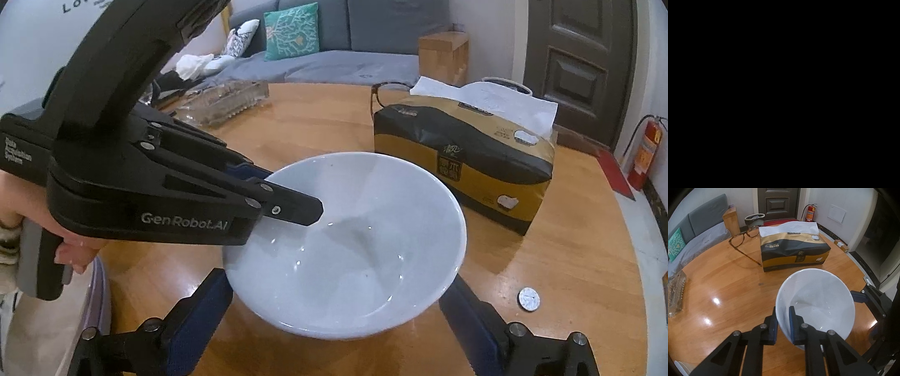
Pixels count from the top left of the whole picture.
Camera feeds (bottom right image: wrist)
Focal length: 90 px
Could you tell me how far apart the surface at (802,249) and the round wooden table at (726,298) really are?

They're about 7.5 inches apart.

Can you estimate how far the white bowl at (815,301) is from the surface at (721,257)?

I'd say 11.6 inches.

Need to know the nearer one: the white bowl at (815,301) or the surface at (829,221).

The closer one is the white bowl at (815,301).

